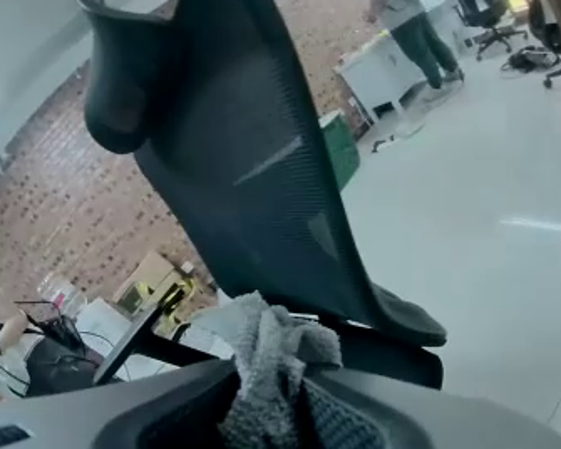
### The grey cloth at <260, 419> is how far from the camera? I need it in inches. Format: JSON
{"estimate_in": 3.3}

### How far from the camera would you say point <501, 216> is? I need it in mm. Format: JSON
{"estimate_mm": 1017}

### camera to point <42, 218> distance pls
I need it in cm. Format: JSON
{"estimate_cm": 173.4}

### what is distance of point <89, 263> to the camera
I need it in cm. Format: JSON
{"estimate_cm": 193.5}

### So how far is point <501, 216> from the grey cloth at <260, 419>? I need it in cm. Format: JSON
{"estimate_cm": 142.8}

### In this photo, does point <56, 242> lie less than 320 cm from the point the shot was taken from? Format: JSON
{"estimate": true}

